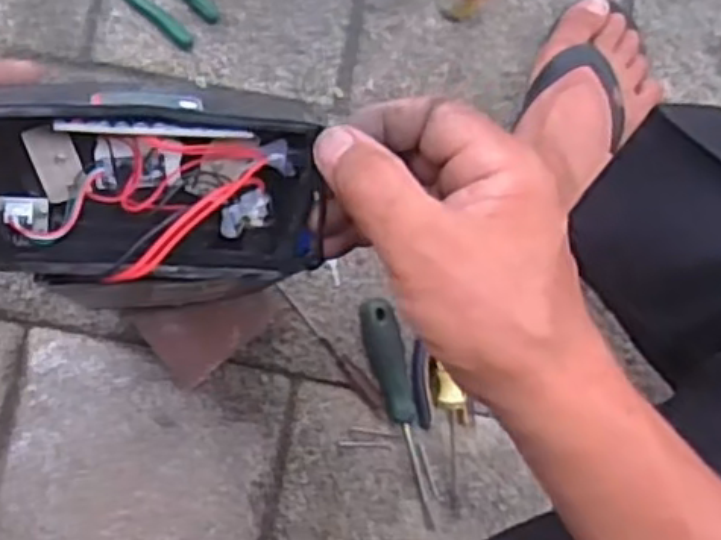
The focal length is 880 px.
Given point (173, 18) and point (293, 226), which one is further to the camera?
point (173, 18)

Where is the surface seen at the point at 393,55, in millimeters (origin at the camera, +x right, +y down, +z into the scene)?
(26, -206, 861)

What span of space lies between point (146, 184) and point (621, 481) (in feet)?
0.73

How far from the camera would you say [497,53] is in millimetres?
881

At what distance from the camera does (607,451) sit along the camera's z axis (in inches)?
14.14

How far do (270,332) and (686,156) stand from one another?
0.37 meters

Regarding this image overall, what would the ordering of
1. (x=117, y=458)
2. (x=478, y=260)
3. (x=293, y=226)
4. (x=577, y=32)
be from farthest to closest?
(x=577, y=32) > (x=117, y=458) > (x=293, y=226) > (x=478, y=260)

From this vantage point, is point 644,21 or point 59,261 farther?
point 644,21

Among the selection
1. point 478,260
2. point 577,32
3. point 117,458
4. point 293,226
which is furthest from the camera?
point 577,32

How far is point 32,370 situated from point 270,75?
14.13 inches

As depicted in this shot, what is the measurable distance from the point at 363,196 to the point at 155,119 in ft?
0.31

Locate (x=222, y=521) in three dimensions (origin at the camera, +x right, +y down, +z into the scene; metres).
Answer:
(-0.128, 0.225, 0.796)

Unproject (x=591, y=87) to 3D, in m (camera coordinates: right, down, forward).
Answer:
(0.188, -0.160, 0.821)

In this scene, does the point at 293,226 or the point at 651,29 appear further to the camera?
the point at 651,29

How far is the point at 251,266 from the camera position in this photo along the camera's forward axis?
0.41m

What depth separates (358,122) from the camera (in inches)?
15.16

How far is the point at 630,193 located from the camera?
0.65m

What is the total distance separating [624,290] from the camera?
62.2 cm

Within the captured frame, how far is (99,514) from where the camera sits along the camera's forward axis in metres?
0.77

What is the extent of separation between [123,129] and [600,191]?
0.41 metres

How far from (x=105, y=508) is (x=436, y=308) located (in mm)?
532

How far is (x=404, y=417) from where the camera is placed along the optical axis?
2.724 feet

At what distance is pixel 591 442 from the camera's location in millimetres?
360
